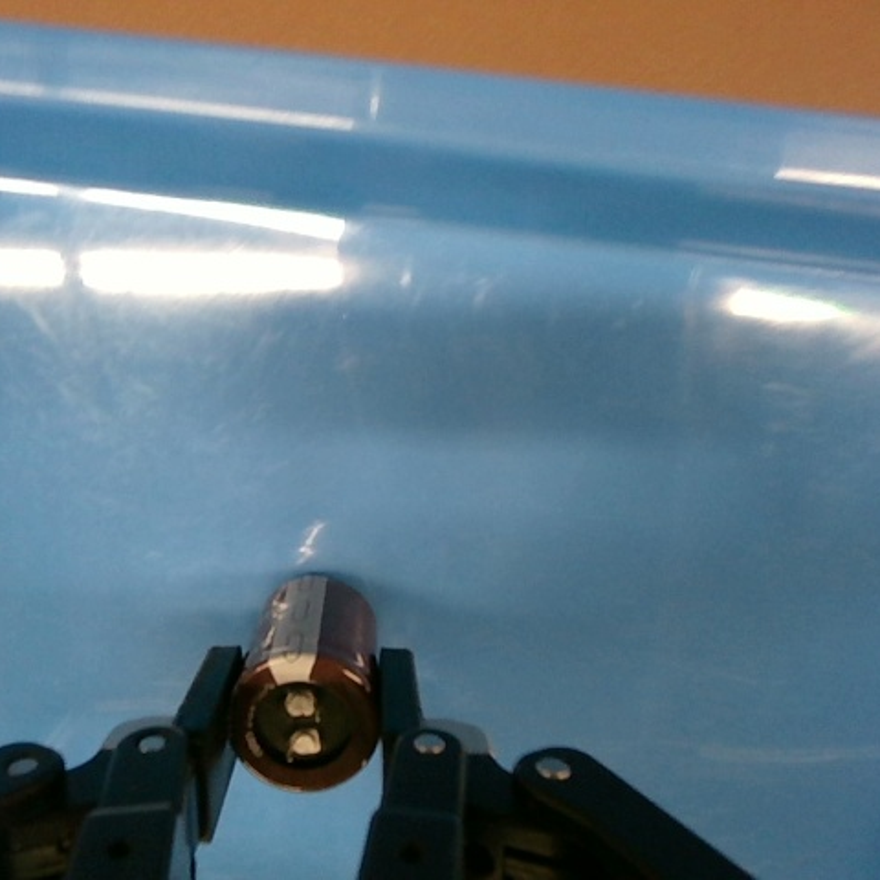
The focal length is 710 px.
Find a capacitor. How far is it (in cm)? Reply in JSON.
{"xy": [303, 695], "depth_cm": 14.0}
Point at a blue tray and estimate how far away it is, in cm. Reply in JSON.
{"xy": [145, 330], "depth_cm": 17.2}
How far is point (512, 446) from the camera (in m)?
0.17
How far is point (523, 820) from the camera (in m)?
0.11
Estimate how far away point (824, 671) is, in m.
0.18
